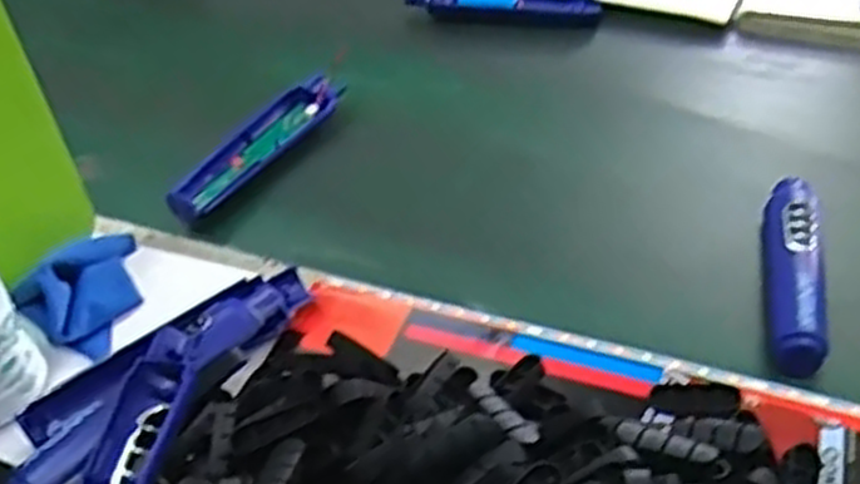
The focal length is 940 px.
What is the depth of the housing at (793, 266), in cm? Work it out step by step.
Opposite edges: (788, 176), (798, 381)
Actual size ≈ 12.9 cm
Apparent size = √((798 - 788)² + (381 - 176)²) = 205 px
Distance from the camera = focal length × actual size / apparent size = 940 × 12.9 / 205 = 59.2 cm
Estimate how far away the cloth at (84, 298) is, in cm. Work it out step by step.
Opposite edges: (13, 298), (142, 298)
Actual size ≈ 7.8 cm
Apparent size = 142 - 13 = 129 px
Distance from the camera = focal length × actual size / apparent size = 940 × 7.8 / 129 = 56.8 cm
